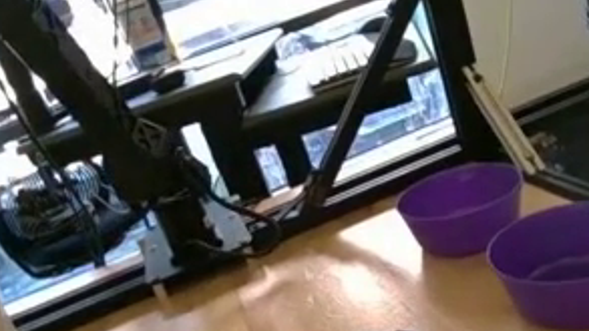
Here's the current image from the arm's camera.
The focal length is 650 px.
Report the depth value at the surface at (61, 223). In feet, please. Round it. 9 feet
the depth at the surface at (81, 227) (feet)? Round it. 9 feet
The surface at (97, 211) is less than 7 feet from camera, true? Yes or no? no
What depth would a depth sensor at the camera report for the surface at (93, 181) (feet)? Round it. 9 feet
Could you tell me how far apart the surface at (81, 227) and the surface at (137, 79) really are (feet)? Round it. 5 feet
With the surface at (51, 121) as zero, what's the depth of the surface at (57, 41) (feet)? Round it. -2 feet
